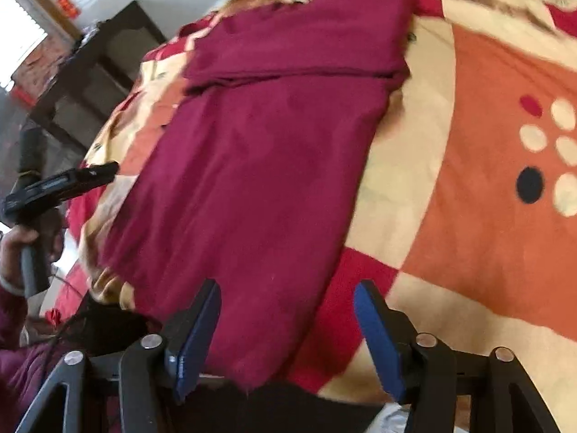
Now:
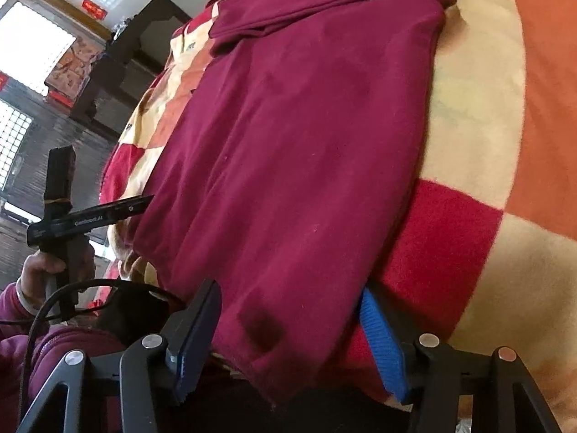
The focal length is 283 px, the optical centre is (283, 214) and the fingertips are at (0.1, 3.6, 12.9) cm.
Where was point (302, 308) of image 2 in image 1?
[263, 331]
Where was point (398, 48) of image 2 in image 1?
[343, 136]
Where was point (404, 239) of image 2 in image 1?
[329, 287]
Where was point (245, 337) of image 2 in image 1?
[224, 348]
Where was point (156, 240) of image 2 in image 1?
[134, 267]
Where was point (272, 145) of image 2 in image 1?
[237, 202]
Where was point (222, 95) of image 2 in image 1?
[193, 142]
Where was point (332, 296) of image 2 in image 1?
[284, 323]
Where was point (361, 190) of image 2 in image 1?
[302, 252]
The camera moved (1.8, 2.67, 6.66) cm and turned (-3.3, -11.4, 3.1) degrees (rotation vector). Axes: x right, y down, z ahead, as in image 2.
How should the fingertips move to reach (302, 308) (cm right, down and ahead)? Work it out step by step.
Same point in image 1: (263, 331)
Lens distortion: too large to triangulate
Depth ≈ 14.0 cm
Right of the camera ≈ 1.0 cm
Down from the camera ≈ 4.9 cm
Offset = (right, down, depth) - fingertips = (1.0, 4.9, 14.0) - (0.1, 3.6, 12.9) = (0.9, 1.3, 1.1) cm
Between the fingers? maybe
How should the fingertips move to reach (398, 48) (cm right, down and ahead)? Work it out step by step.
Same point in image 1: (343, 136)
Lens distortion: too large to triangulate
Depth ≈ 16.2 cm
Right of the camera ≈ 8.1 cm
Down from the camera ≈ -11.7 cm
Offset = (right, down, depth) - fingertips = (8.1, -11.7, 16.2) - (0.1, 3.6, 12.9) = (8.0, -15.3, 3.3) cm
Between the fingers? no
